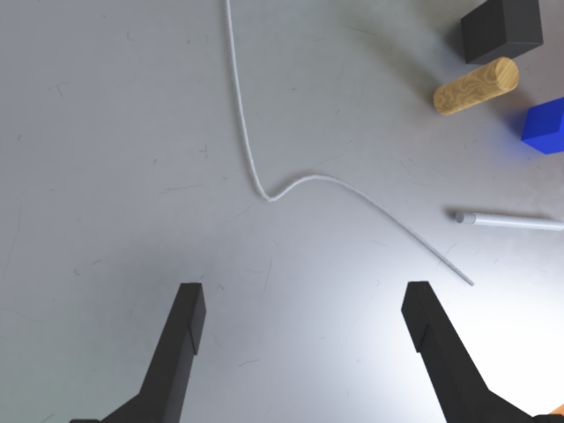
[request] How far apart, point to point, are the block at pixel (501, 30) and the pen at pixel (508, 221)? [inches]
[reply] ~5.7 in
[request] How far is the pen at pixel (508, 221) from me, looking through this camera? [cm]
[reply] ~29.1 cm
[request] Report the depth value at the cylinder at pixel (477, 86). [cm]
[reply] ~24.2 cm
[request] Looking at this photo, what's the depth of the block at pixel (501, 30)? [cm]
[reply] ~26.0 cm
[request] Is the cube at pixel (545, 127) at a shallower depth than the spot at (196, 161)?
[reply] no
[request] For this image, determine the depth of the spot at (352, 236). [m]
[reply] ~0.257 m
